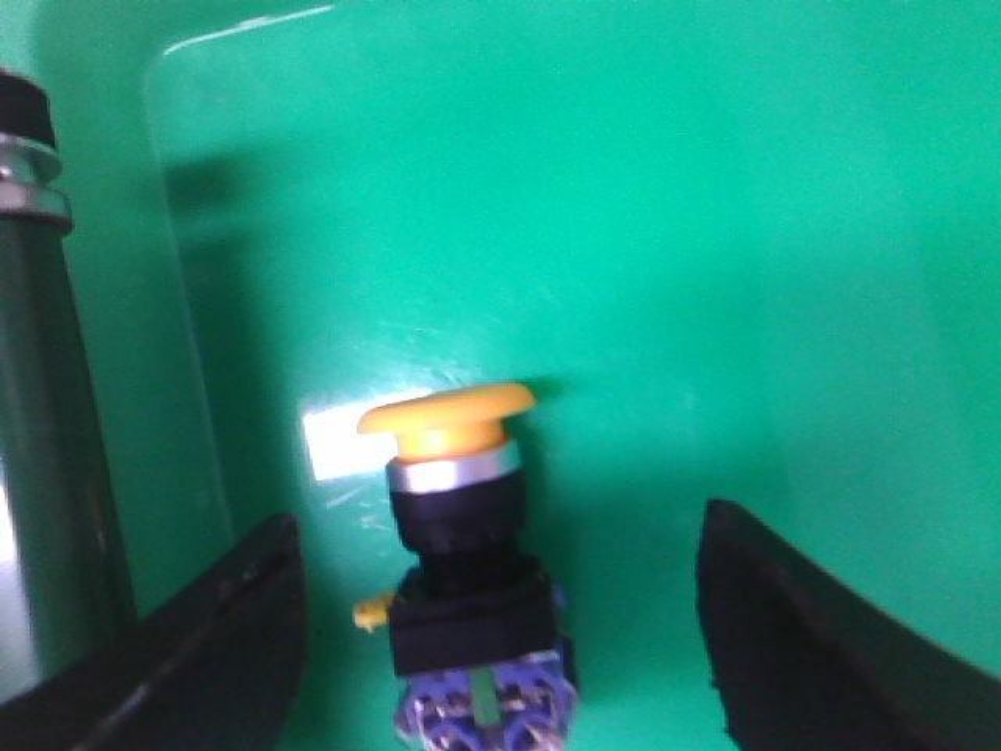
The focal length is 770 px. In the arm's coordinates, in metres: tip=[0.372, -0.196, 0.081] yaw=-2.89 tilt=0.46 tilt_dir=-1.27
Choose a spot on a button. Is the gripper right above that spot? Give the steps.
Button: pixel (465, 532)
Spot straight below the gripper: (518, 533)
Error right in the picture ~ -0.010 m
Error up in the picture ~ 0.001 m
Picture right, in the arm's axes = (cos(yaw), sin(yaw)) = (cos(-2.89), sin(-2.89)) = (-0.969, -0.249)
Picture up, in the arm's axes = (-sin(yaw), cos(yaw)) = (0.249, -0.969)
Move = error right * picture right + error up * picture up = -0.010 * (-0.969, -0.249) + 0.001 * (0.249, -0.969) = (0.010, 0.002) m
Goal = tip + move = (0.372, -0.196) + (0.010, 0.002) = (0.382, -0.194) m
Distance to move = sqrt(0.010**2 + 0.002**2) = 0.010 m
Lined up (within 0.02 m)? 0.010 < 0.02, so yes
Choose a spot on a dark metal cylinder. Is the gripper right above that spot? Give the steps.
Dark metal cylinder: pixel (39, 391)
Spot straight below the gripper: (518, 533)
Error right in the picture ~ -0.077 m
Error up in the picture ~ 0.029 m
Picture right, in the arm's axes = (cos(yaw), sin(yaw)) = (cos(-2.89), sin(-2.89)) = (-0.969, -0.249)
Picture up, in the arm's axes = (-sin(yaw), cos(yaw)) = (0.249, -0.969)
Move = error right * picture right + error up * picture up = -0.077 * (-0.969, -0.249) + 0.029 * (0.249, -0.969) = (0.082, -0.009) m
Goal = tip + move = (0.372, -0.196) + (0.082, -0.009) = (0.454, -0.205) m
Distance to move = sqrt(0.082**2 + (-0.009)**2) = 0.082 m
Lined up (within 0.02 m)? 0.082 >= 0.02, so no
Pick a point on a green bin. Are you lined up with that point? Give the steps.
Green bin: pixel (704, 235)
Spot straight below the gripper: (518, 533)
Error right in the picture ~ 0.047 m
Error up in the picture ~ 0.067 m
Picture right, in the arm's axes = (cos(yaw), sin(yaw)) = (cos(-2.89), sin(-2.89)) = (-0.969, -0.249)
Picture up, in the arm's axes = (-sin(yaw), cos(yaw)) = (0.249, -0.969)
Move = error right * picture right + error up * picture up = 0.047 * (-0.969, -0.249) + 0.067 * (0.249, -0.969) = (-0.029, -0.077) m
Goal = tip + move = (0.372, -0.196) + (-0.029, -0.077) = (0.343, -0.273) m
Distance to move = sqrt((-0.029)**2 + (-0.077)**2) = 0.082 m
Lined up (within 0.02 m)? 0.082 >= 0.02, so no
